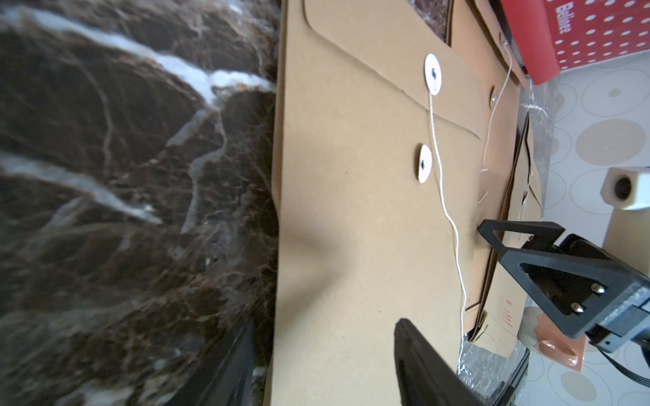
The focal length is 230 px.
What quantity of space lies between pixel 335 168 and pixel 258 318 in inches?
2.88

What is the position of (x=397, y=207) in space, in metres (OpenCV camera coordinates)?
(0.050, 0.003, 0.150)

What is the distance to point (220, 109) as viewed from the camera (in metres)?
0.084

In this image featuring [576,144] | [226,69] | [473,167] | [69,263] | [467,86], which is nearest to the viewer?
[69,263]

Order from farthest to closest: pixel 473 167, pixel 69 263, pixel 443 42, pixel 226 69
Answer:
pixel 473 167 → pixel 443 42 → pixel 226 69 → pixel 69 263

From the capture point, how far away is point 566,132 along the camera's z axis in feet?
1.989

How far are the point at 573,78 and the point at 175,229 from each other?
95.0cm

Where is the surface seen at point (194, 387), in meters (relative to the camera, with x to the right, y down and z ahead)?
(-0.035, 0.048, 0.063)

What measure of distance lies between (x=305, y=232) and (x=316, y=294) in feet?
0.099

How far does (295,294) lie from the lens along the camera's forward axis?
0.102m

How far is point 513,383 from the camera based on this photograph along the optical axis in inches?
19.76

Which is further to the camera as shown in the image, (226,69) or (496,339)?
(496,339)

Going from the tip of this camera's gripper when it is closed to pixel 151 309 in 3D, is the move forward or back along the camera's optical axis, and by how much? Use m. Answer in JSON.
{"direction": "back", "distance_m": 0.019}

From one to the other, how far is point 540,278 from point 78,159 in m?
0.325

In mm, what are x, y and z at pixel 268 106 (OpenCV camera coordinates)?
(-22, -38, 96)

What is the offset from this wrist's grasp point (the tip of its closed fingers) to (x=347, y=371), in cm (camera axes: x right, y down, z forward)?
(1.4, 3.8, 3.2)

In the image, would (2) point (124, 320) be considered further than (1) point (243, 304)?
No

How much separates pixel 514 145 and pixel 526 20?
0.516 feet

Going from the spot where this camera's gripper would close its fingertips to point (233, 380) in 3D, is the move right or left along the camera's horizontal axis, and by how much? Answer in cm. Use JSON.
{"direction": "left", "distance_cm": 3.1}

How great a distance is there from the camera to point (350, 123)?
0.374ft

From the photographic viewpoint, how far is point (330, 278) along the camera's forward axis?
11.5 centimetres

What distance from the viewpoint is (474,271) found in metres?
0.269

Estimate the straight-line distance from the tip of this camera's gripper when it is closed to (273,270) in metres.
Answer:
0.032

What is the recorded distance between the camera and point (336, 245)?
0.379ft

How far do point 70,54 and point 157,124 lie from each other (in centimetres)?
2.3

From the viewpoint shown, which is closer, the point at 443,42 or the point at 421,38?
the point at 421,38

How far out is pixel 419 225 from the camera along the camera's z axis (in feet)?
0.560
